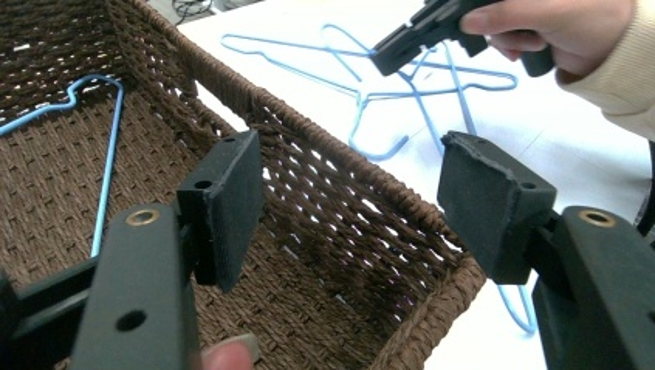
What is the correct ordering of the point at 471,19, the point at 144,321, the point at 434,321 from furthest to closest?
the point at 471,19
the point at 434,321
the point at 144,321

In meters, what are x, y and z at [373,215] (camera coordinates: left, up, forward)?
(-0.022, -0.015, 0.163)

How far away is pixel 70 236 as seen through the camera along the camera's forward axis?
0.781 ft

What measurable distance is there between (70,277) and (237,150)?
0.156 ft

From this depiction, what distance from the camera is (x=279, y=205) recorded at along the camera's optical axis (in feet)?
0.738

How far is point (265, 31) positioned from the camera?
0.471m

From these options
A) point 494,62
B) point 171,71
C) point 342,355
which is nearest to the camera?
point 342,355

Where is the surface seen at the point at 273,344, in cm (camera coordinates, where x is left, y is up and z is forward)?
(3.3, -9.8, 20.4)

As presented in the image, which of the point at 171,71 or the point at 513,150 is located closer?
the point at 171,71

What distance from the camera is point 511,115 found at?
0.388 metres

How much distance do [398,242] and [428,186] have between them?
6.26 inches

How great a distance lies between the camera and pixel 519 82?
43.6 centimetres

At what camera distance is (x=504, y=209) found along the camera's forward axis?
8.1cm

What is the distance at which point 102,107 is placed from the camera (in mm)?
328

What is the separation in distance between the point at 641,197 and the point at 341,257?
316 mm

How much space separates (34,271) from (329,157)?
213 mm

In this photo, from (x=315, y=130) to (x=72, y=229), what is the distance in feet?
0.664

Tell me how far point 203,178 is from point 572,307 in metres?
0.085

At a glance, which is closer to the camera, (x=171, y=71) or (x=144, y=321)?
(x=144, y=321)

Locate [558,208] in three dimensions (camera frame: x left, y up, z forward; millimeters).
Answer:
(-209, -21, 302)

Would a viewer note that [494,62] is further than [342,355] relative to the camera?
Yes

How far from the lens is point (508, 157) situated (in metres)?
0.090

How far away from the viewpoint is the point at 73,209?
0.252 m
